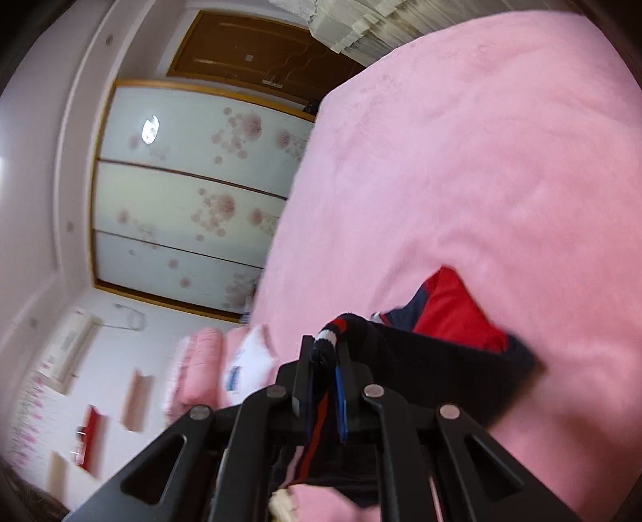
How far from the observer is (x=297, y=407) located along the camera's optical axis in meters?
0.07

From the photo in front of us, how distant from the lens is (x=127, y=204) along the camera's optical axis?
5.521ft

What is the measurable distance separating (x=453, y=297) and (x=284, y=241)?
40.62 inches

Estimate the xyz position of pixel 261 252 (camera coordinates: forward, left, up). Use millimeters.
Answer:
(2264, 549, 80)

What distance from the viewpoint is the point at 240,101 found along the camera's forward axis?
5.229 ft

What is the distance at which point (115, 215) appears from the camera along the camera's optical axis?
168.0 cm

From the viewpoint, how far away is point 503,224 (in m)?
0.19

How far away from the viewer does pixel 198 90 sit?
1436 millimetres

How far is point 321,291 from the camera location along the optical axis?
2.003 ft

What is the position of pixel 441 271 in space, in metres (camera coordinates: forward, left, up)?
(0.255, -0.136, -0.011)

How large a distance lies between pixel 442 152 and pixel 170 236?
225.8 centimetres

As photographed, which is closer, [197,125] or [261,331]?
[261,331]

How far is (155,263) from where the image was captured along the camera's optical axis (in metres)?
2.01

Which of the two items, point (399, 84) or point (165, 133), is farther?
point (165, 133)

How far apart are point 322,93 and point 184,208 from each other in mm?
1704

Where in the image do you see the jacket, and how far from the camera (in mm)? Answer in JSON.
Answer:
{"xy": [451, 319], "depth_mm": 223}

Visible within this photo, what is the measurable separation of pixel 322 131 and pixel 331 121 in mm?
136

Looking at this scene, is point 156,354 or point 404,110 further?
point 156,354
